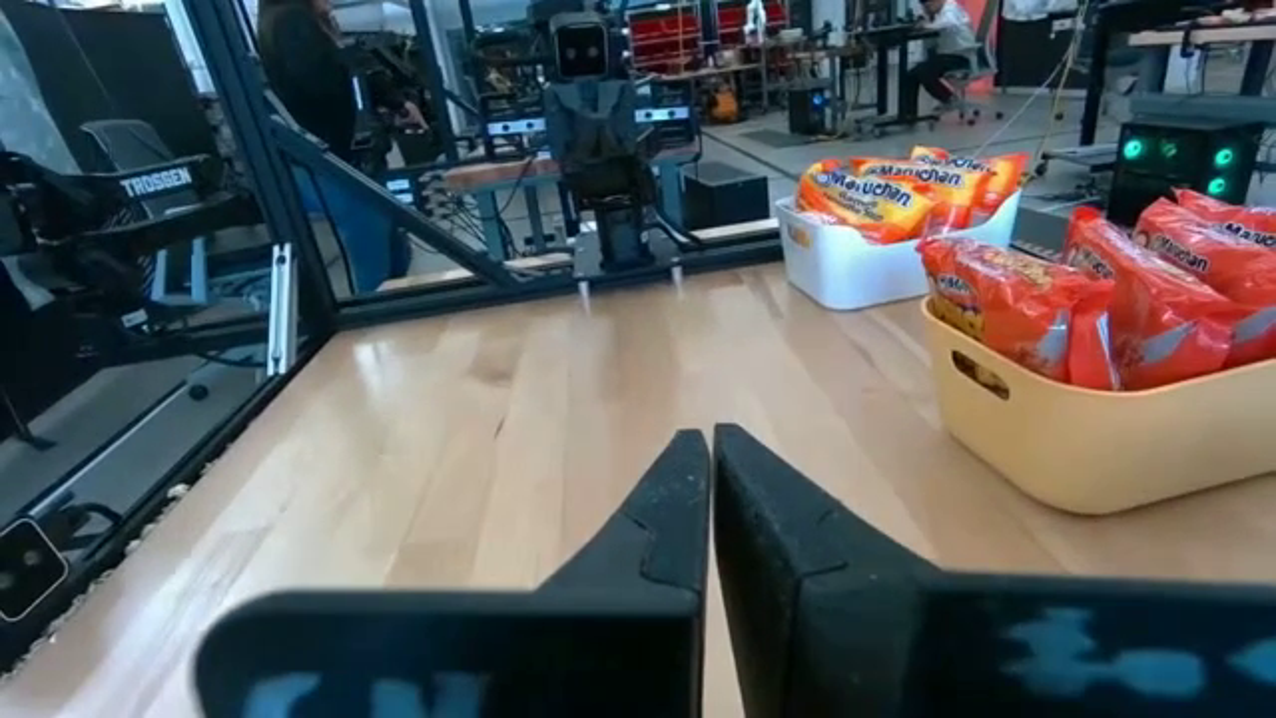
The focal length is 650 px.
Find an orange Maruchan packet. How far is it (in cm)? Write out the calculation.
Location: (1017, 300)
Edges: (1006, 355), (1034, 257)
Size in pixels = √((1034 − 1006)² + (355 − 257)²) = 102 px
Real size ≈ 4.9 cm
Distance from the camera = focal length × real size / size in pixels = 650 × 4.9 / 102 = 31.2 cm
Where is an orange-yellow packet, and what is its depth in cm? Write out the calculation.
Location: (874, 206)
Edges: (798, 184), (926, 223)
Size in pixels = √((926 − 798)² + (223 − 184)²) = 134 px
Real size ≈ 12.4 cm
Distance from the camera = focal length × real size / size in pixels = 650 × 12.4 / 134 = 60.1 cm
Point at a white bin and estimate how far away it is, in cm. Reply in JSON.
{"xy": [852, 272], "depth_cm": 56.9}
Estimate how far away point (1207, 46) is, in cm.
328.3
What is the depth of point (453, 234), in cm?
73.8
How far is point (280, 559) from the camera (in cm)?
37.9
